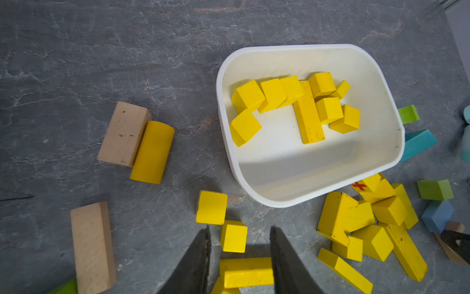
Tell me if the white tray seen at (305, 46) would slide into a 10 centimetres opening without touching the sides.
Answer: No
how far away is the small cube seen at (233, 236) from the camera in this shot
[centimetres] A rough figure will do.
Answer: Depth: 18 centimetres.
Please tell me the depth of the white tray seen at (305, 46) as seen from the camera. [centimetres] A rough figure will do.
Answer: Maybe 20 centimetres.
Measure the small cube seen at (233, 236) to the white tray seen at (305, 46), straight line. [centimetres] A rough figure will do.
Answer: It's about 23 centimetres.
